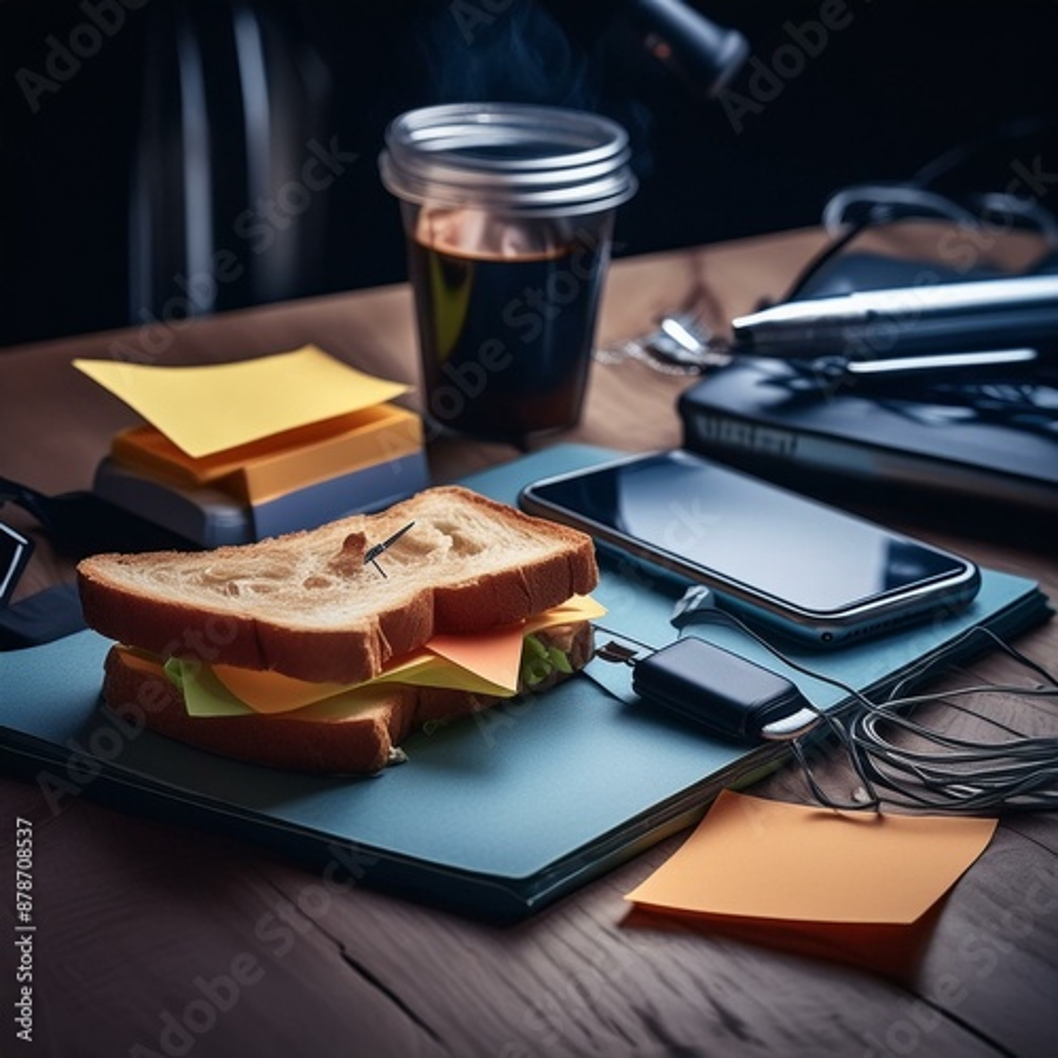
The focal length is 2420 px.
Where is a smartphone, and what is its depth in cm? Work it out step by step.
Position in the image: (760, 544)
Edge pixels: (523, 489), (963, 604)
Size in pixels = √((963 - 523)² + (604 - 489)²) = 455 px
Real size ≈ 12.2 cm
Distance = focal length × real size / size in pixels = 2420 × 12.2 / 455 = 64.9 cm
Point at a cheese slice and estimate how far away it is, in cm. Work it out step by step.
Position in the image: (407, 669)
Edge pixels: (187, 703), (602, 614)
Size in pixels = √((602 - 187)² + (703 - 614)²) = 424 px
Real size ≈ 9.8 cm
Distance = focal length × real size / size in pixels = 2420 × 9.8 / 424 = 55.9 cm
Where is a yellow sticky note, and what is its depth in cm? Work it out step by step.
Position in the image: (813, 864)
Edge pixels: (627, 898), (982, 851)
Size in pixels = √((982 - 627)² + (898 - 851)²) = 358 px
Real size ≈ 7.9 cm
Distance = focal length × real size / size in pixels = 2420 × 7.9 / 358 = 53.4 cm
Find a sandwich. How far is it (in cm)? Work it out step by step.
Position in the image: (345, 631)
Edge pixels: (104, 665), (595, 585)
Size in pixels = √((595 - 104)² + (665 - 585)²) = 497 px
Real size ≈ 11.7 cm
Distance = focal length × real size / size in pixels = 2420 × 11.7 / 497 = 57.0 cm
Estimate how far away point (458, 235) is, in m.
0.74
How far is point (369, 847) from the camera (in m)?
0.52
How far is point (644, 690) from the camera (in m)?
0.58
